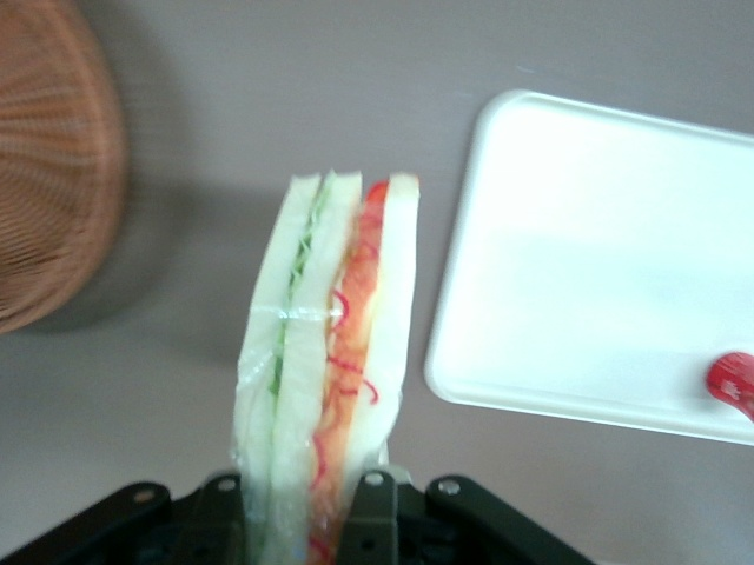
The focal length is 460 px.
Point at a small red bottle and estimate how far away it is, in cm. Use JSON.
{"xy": [733, 379], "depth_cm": 40.2}
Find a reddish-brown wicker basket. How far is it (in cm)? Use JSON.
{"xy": [47, 177], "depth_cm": 34.4}
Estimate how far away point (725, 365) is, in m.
0.41
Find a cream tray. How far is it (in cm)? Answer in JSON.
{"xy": [589, 271], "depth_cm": 38.9}
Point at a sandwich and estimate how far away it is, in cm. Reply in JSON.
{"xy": [330, 353], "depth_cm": 12.6}
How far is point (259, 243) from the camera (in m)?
0.38
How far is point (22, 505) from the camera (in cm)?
44.2
